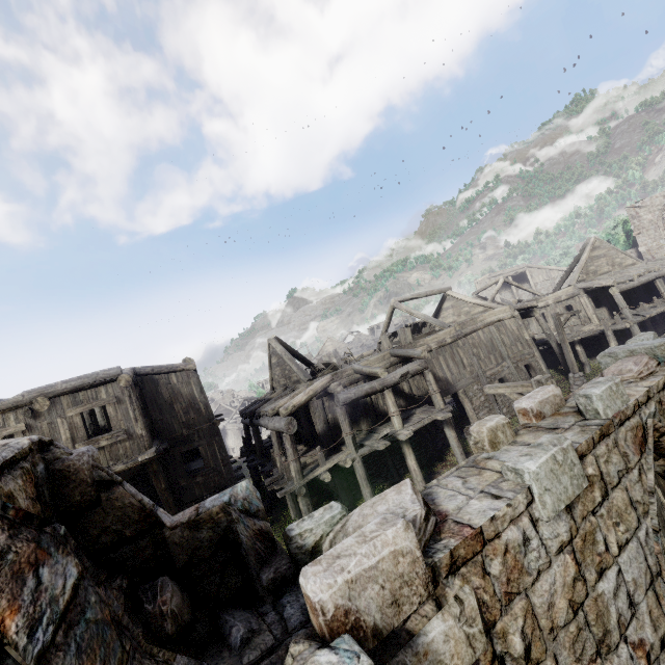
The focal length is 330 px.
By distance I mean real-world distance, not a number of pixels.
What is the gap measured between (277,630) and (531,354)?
22593mm

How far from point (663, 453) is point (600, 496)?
1.60m

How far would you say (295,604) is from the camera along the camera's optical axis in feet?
6.36

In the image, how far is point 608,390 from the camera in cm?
326

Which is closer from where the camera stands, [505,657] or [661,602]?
[505,657]

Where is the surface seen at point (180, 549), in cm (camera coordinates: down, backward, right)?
(133, -204, -94)

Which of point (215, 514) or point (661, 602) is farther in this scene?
point (661, 602)

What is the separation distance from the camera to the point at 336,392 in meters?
13.3

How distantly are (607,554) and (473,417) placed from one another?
16322 mm

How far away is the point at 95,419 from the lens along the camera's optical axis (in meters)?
14.3

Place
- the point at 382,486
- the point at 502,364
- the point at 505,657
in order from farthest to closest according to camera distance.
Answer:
the point at 502,364
the point at 382,486
the point at 505,657

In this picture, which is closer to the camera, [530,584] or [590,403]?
[530,584]

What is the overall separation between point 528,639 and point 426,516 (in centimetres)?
102

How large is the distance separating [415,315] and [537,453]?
64.3 feet

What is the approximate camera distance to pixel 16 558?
1019mm

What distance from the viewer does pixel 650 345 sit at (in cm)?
420

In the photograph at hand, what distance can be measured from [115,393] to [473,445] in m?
11.7

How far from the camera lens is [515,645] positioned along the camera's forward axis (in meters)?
2.09

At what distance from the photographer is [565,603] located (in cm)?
235

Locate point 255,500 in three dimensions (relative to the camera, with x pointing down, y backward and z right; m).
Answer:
(1.21, -2.40, -0.56)

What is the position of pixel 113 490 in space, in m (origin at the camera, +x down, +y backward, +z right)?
(0.92, -1.94, -1.28)

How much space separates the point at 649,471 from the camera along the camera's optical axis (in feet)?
10.5

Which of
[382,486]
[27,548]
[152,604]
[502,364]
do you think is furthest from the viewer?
[502,364]
